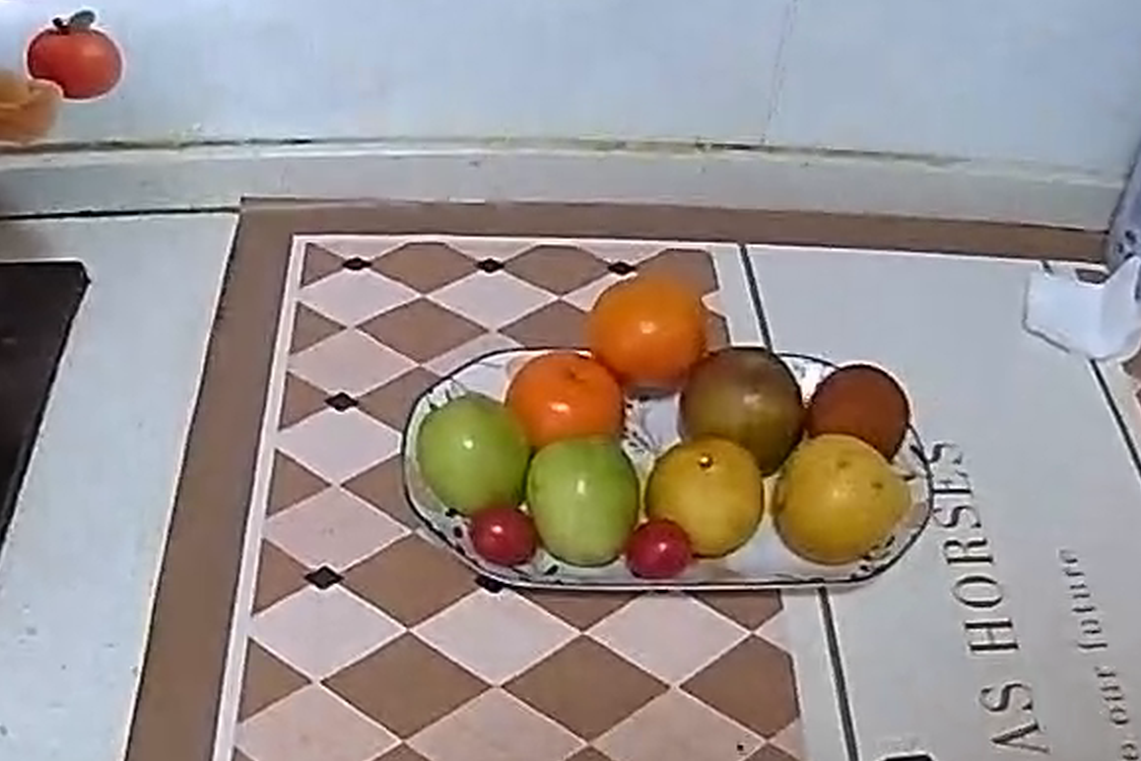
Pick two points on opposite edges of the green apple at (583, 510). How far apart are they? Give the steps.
Physical size ≈ 6.0 cm
Opposite edges: (583, 438), (583, 566)
Size in pixels = 566 - 438 = 128 px
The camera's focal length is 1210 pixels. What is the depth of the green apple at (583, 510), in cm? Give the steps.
Distance = focal length · physical size / size in pixels = 1210 · 6.0 / 128 = 56.7 cm
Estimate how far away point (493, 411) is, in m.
0.58
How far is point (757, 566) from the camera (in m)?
0.58
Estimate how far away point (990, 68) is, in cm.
70.0
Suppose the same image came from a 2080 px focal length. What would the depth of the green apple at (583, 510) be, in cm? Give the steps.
Distance = focal length · physical size / size in pixels = 2080 · 6.0 / 128 = 97.5 cm
